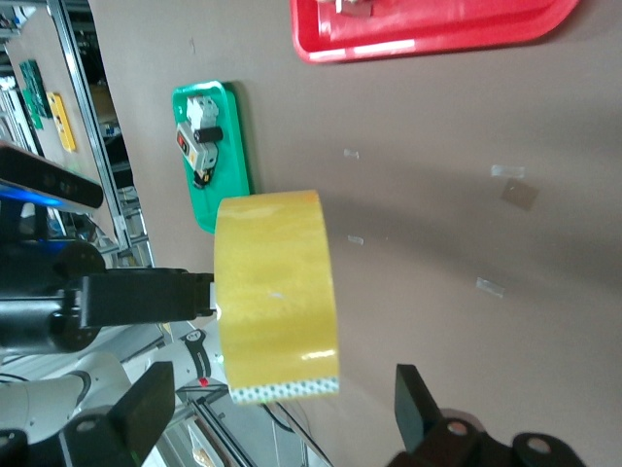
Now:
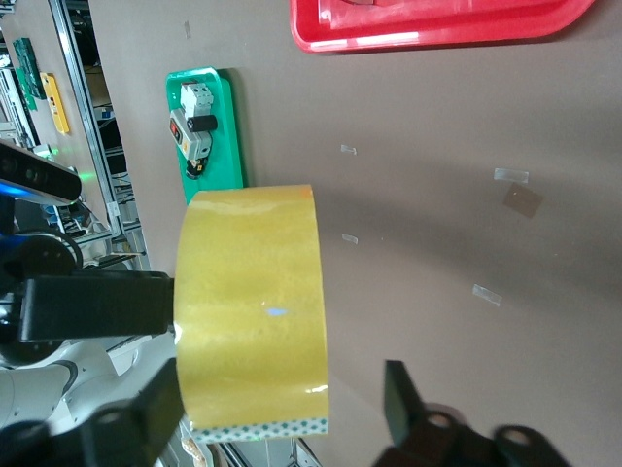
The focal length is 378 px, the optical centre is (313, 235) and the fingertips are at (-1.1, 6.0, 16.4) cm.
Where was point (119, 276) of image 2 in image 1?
[151, 273]
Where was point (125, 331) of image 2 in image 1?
[163, 318]
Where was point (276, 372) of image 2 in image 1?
[297, 341]
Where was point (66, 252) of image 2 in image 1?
[98, 255]
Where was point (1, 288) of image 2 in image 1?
[52, 286]
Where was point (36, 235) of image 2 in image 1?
[73, 240]
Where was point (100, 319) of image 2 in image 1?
[143, 308]
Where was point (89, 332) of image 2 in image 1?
[135, 319]
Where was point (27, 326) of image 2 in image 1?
[86, 315]
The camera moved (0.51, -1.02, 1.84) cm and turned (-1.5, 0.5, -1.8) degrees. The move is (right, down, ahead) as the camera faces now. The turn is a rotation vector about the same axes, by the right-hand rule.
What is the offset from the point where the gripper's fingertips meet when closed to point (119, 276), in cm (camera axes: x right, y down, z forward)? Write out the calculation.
In image 1: (151, 273)
Lens distortion: small
Without the rotation = (151, 273) rotated by (1.5, -0.5, 1.8) degrees = (146, 258)
Parallax in x = 146 - 119 = 27 px
Pixels from centre = 146 - 313 = -167 px
Depth = (focal length * move right - pixels from centre * move ahead) / parallax = (378 * 0.51 - (-167) * 1.84) / 27 = (192.78 - (-307.28)) / 27 = 500.06 / 27 = 18.5 cm
Right of the camera = (x - centre x) * depth / focal length = (119 - 313) * 18.5 / 378 = -9.5 cm
Down from the camera = (y - centre y) * depth / focal length = (276 - 235) * 18.5 / 378 = 2.0 cm
Offset = (right, down, depth) - fingertips = (-9.5, 2.0, 18.5) - (-1.1, 6.0, 16.4) = (-8.4, -4.0, 2.1) cm
Between the fingers? no
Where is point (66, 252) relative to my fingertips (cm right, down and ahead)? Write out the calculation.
In image 1: (98, 255)
Lens distortion: small
Without the rotation = (98, 255) rotated by (1.5, -0.5, 1.8) degrees = (93, 238)
Parallax in x = 93 - 66 = 27 px
Pixels from centre = 93 - 313 = -220 px
Depth = (focal length * move right - pixels from centre * move ahead) / parallax = (378 * 0.51 - (-220) * 1.84) / 27 = (192.78 - (-404.8)) / 27 = 597.58 / 27 = 22.1 cm
Right of the camera ≈ -14.6 cm
Down from the camera ≈ 1.0 cm
Offset = (right, down, depth) - fingertips = (-14.6, 1.0, 22.1) - (-1.1, 6.0, 16.4) = (-13.5, -5.0, 5.7) cm
Between the fingers? no
